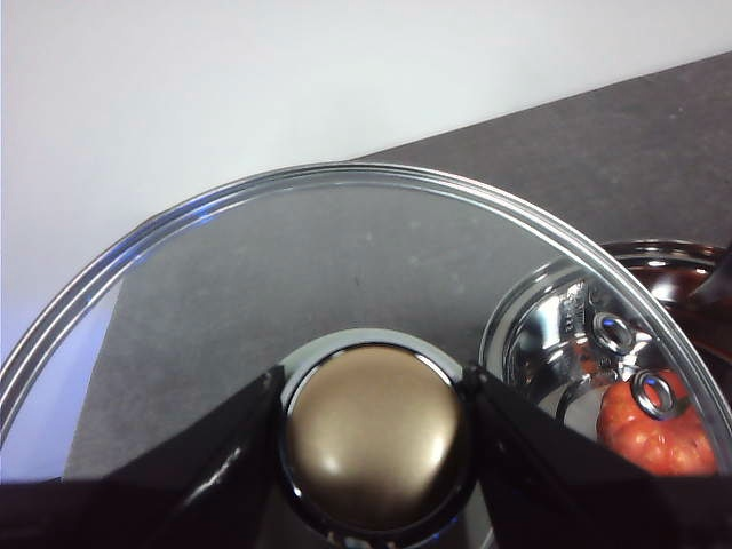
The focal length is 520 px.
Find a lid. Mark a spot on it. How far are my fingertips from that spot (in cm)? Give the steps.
Where the fingertips would meet: at (374, 380), depth ≈ 13.3 cm
Lid: at (286, 257), depth ≈ 65.6 cm
Ahead = object depth - fingertip depth = 65.6 - 13.3 = 52.3 cm
Right of the fingertips ≈ -11.1 cm
Down from the fingertips ≈ -4.9 cm
Distance = √(ahead² + right² + down²) = √(52.3² + (-11.1)² + (-4.9)²) = 53.7 cm
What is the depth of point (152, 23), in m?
0.651
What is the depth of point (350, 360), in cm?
11.5
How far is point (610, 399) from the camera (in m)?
0.359
